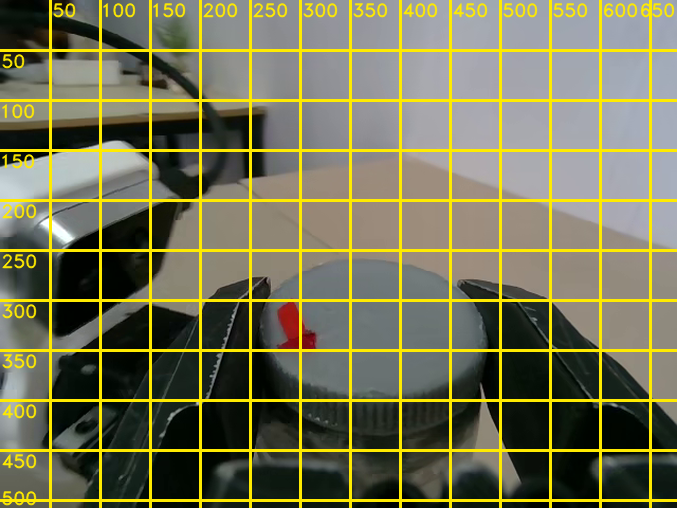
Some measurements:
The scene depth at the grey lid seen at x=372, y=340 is 79 millimetres.
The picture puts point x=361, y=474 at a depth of 73 millimetres.
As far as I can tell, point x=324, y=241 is 556 millimetres from the camera.
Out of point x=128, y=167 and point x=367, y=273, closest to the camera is point x=367, y=273.
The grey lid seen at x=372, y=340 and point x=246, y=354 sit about 24 millimetres from each other.
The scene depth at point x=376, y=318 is 84 millimetres.
